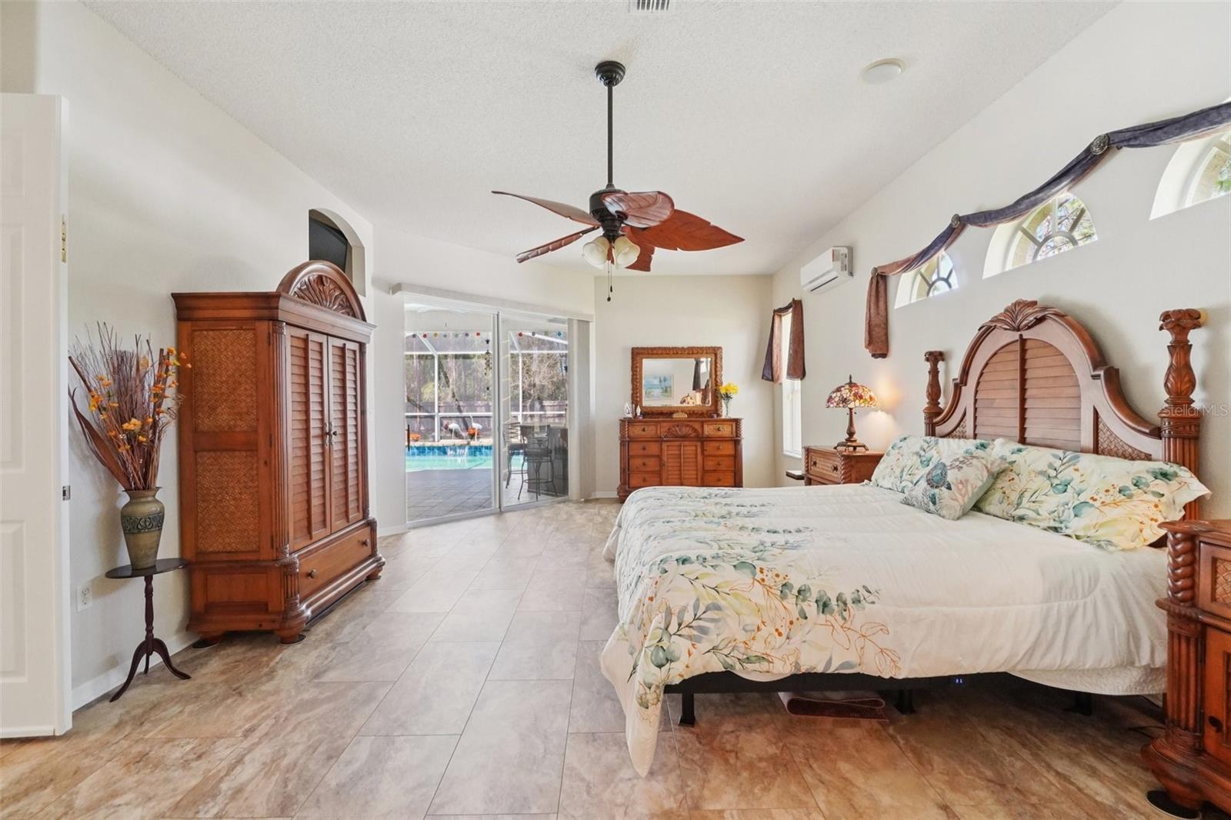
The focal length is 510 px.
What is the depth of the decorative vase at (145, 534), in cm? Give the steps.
Endpoints: (142, 490), (142, 570)
Real span ~ 36.3 cm
Apparent span = 570 - 490 = 80 px
Distance = focal length * real span / apparent span = 510 * 36.3 / 80 = 231.4 cm
